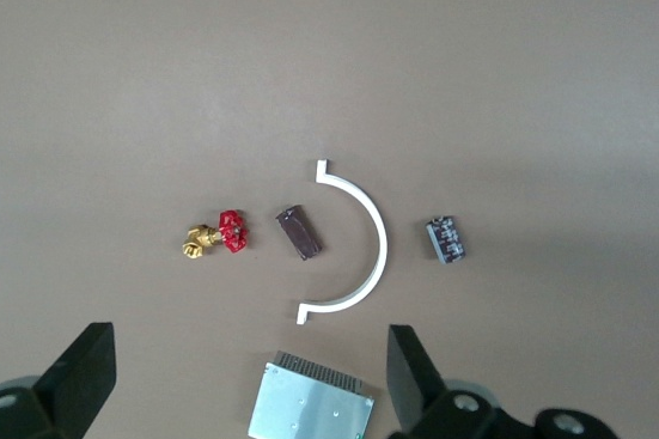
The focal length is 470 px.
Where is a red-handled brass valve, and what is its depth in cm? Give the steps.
Position in the image: (230, 235)
Endpoints: (188, 237), (245, 229)
Apparent size = √((245 − 188)² + (237 − 229)²) = 58 px
Actual size ≈ 7.0 cm
Depth = focal length × actual size / apparent size = 470 × 7.0 / 58 = 56.7 cm
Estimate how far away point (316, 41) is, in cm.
54.7
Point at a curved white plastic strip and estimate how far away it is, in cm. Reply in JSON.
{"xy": [341, 304], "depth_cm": 53.9}
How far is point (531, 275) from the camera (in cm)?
52.0
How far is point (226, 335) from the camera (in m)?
0.593
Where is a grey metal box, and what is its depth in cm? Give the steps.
Position in the image: (312, 409)
Endpoints: (258, 392), (365, 427)
Apparent size = √((365 − 258)² + (427 − 392)²) = 113 px
Actual size ≈ 13.0 cm
Depth = focal length × actual size / apparent size = 470 × 13.0 / 113 = 54.1 cm
